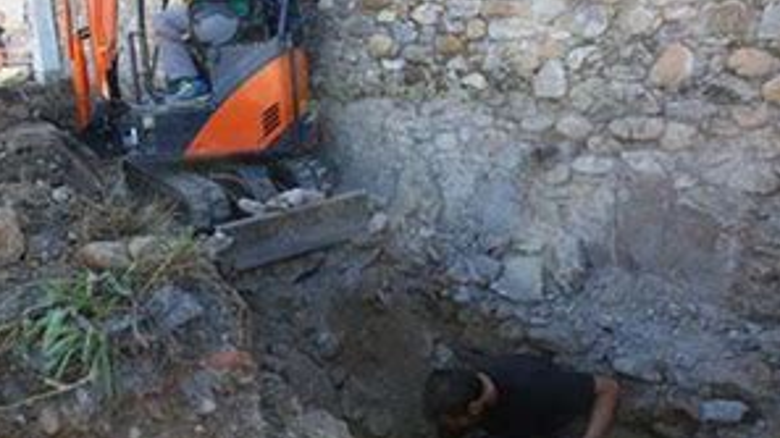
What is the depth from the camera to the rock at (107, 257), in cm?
301.0
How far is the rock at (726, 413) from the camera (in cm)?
307.4
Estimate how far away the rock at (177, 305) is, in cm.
280.5
